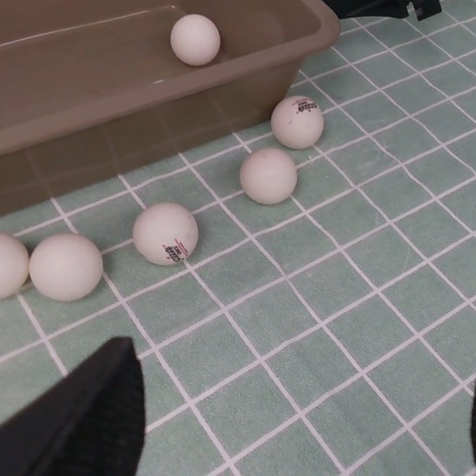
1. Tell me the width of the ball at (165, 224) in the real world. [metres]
About 0.040 metres.
